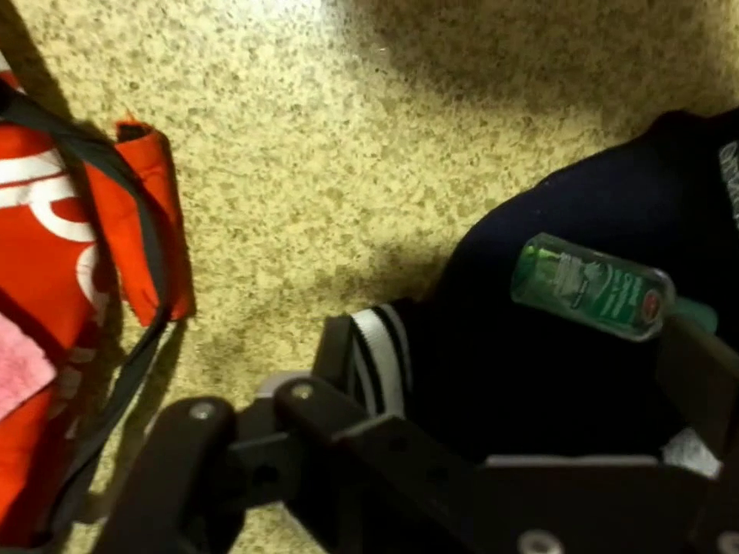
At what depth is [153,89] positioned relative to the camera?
307 millimetres

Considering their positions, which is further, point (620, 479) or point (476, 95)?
point (476, 95)

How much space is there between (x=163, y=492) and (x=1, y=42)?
304 millimetres

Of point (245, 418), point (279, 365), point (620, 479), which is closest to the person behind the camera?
point (620, 479)

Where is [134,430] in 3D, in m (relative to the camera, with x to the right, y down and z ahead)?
(-0.148, 0.097, 0.365)

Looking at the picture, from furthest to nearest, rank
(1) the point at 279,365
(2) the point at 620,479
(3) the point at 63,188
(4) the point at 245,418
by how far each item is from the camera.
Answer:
(1) the point at 279,365, (3) the point at 63,188, (4) the point at 245,418, (2) the point at 620,479

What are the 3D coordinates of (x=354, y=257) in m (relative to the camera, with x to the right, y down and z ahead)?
(-0.009, -0.012, 0.334)

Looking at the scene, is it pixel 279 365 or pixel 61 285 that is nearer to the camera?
pixel 61 285

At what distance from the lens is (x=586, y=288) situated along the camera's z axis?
287mm

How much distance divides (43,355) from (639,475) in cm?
26.9

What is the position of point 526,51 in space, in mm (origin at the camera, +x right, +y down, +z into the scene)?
(84, -121, 298)

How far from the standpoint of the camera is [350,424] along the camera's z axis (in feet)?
0.334

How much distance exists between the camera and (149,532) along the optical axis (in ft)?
0.264

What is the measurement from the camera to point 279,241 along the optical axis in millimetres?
332

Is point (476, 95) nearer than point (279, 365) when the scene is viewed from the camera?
Yes

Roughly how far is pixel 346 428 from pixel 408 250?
24.0cm

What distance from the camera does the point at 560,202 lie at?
0.297 metres

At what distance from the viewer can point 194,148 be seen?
1.036 feet

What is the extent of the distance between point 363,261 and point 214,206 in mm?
90

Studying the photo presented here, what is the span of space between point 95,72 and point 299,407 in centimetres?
26.8

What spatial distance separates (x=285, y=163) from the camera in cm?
31.8

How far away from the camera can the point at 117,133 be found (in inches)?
12.14

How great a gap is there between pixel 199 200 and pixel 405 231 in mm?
118
